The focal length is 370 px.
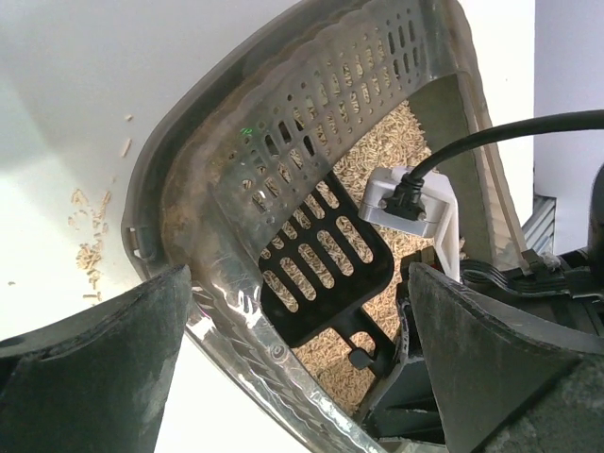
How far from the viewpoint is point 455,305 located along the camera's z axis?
103 millimetres

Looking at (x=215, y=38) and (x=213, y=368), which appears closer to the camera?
(x=215, y=38)

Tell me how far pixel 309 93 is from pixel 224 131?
0.161 feet

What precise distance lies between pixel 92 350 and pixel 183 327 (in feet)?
0.203

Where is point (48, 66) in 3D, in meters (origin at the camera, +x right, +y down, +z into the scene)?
(-0.117, -0.073, 0.165)

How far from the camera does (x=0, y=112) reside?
15.8cm

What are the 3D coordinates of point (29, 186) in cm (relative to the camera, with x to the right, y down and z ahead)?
(-12.8, -1.9, 17.0)

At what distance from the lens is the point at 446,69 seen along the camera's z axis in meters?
0.237

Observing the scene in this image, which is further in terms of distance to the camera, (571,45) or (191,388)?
(571,45)

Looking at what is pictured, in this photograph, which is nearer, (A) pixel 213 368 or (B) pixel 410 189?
(B) pixel 410 189

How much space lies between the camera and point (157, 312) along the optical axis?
4.52 inches

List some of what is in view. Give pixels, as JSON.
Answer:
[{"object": "black slotted scoop", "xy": [321, 255]}]

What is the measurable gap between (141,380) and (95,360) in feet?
0.085

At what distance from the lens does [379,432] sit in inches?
9.18

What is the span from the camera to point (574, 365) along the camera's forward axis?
0.191 ft

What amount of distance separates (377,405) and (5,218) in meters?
0.222

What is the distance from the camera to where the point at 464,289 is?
0.112m

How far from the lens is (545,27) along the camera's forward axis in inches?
21.08
